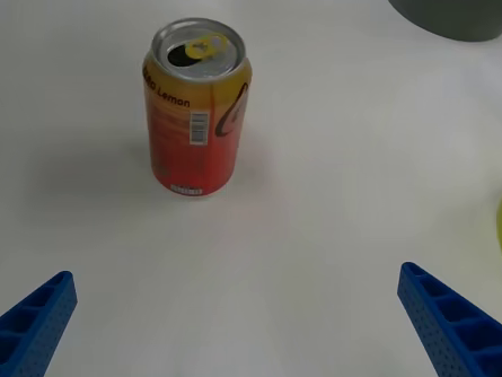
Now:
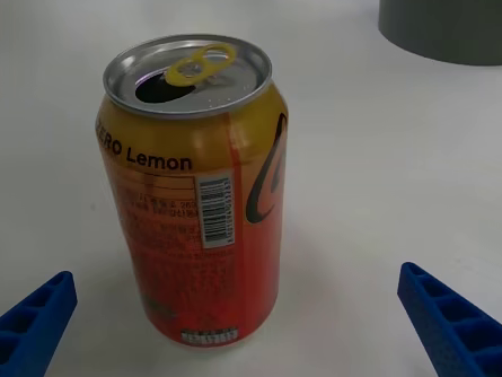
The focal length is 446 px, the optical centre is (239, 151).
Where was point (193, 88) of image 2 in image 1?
[200, 60]
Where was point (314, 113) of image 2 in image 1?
[301, 51]
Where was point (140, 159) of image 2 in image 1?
[164, 95]
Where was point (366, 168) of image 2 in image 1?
[321, 105]
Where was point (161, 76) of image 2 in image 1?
[183, 47]
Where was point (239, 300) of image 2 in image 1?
[205, 174]
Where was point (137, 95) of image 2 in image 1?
[168, 58]
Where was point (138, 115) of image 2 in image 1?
[166, 73]
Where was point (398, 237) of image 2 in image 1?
[322, 158]
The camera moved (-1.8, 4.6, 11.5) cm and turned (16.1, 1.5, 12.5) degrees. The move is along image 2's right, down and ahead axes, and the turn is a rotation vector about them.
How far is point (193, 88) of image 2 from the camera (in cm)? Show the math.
Match in image 1: (200, 60)
Lens distortion: small
Without the rotation = (200, 60) rotated by (-16.1, -1.5, -12.5) degrees = (184, 197)
Shift in y = 197 − 88 = 109 px
Pixels from centre = 197 − 151 = 46 px
Depth = (focal length × move down − pixels from centre × move ahead) / shift = (446 × 4.6 − 46 × 11.5) / 109 = (2051.6 − 529) / 109 = 1522.6 / 109 = 14.0 cm
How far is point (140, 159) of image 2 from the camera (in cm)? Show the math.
Match in image 1: (164, 95)
Lens distortion: small
Without the rotation = (164, 95) rotated by (-16.1, -1.5, -12.5) degrees = (154, 239)
Shift in y = 239 − 159 = 80 px
Pixels from centre = 239 − 151 = 88 px
Depth = (focal length × move down − pixels from centre × move ahead) / shift = (446 × 4.6 − 88 × 11.5) / 80 = (2051.6 − 1012) / 80 = 1039.6 / 80 = 13.0 cm
